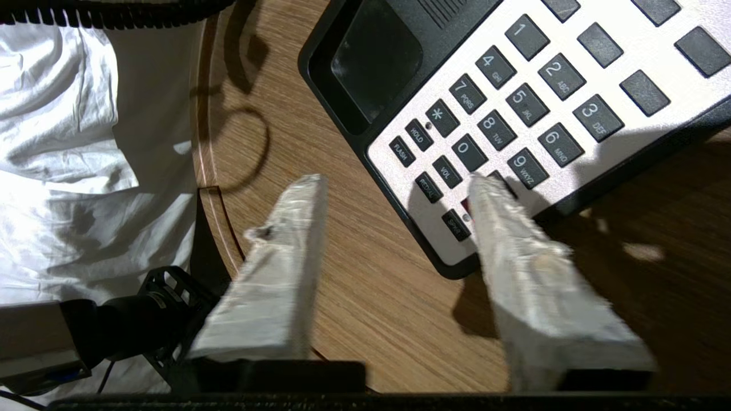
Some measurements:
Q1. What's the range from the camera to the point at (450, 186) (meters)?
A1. 0.166 m.

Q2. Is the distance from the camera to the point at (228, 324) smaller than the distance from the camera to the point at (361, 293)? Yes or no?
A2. Yes.

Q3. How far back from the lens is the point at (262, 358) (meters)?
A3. 0.067 m.

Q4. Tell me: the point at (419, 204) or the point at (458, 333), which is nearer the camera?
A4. The point at (419, 204).

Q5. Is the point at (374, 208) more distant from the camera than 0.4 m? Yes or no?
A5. No.

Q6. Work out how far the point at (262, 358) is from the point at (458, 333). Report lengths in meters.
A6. 0.173 m.

